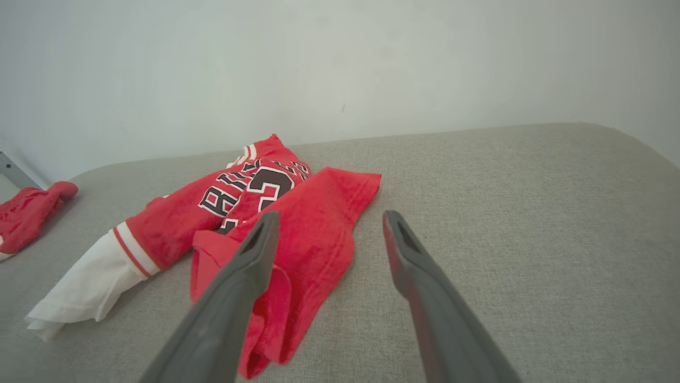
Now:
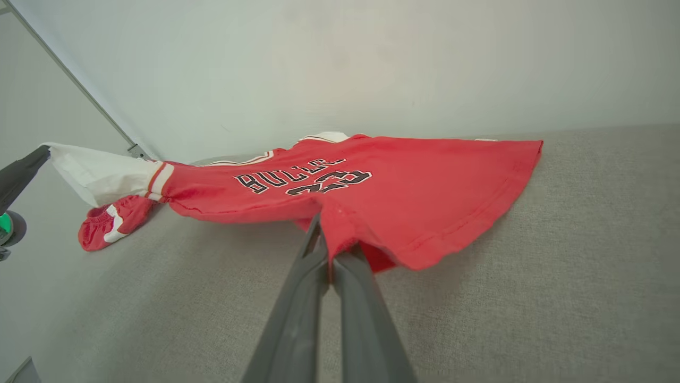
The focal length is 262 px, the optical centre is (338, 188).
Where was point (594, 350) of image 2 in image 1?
[523, 269]
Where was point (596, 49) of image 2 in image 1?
[479, 70]
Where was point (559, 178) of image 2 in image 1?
[470, 160]
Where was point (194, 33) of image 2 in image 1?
[93, 18]
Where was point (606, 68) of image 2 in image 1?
[485, 85]
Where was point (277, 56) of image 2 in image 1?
[200, 53]
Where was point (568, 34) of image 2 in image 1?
[460, 57]
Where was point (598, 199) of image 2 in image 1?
[499, 171]
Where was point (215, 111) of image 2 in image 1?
[114, 111]
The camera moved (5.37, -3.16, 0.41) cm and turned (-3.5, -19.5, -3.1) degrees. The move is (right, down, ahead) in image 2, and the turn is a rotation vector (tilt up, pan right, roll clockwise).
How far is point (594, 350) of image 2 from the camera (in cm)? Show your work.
Same point in image 1: (523, 269)
Lens distortion: too large to triangulate
Depth ≈ 14.2 cm
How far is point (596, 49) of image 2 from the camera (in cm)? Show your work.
Same point in image 1: (479, 70)
Lens distortion: too large to triangulate
Depth ≈ 33.2 cm
